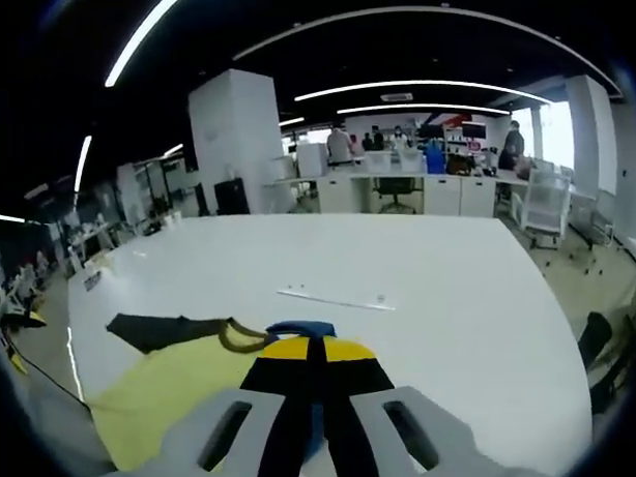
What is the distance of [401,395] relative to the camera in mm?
50

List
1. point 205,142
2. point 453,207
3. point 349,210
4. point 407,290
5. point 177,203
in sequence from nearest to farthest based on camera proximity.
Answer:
point 407,290 → point 453,207 → point 349,210 → point 205,142 → point 177,203

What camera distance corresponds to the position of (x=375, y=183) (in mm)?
3177

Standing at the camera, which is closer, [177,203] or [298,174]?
[298,174]

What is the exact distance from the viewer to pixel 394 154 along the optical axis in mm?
2132

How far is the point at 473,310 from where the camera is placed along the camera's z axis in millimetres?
353

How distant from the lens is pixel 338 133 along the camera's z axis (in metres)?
4.080

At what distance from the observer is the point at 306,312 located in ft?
1.489

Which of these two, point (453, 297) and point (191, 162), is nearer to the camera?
point (453, 297)

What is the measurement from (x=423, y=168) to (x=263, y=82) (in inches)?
108.42

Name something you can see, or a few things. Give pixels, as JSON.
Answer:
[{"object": "blue sleeve", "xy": [299, 329]}]

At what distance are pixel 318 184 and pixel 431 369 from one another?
2.308m

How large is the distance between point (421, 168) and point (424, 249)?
1.805m

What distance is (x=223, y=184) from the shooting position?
8.814ft

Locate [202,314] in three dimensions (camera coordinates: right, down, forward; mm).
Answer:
(-291, 190, 475)

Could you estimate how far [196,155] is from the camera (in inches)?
118.05

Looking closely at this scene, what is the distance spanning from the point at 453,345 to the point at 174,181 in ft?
21.830

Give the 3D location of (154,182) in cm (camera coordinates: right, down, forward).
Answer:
(-455.6, -157.8, 474.9)
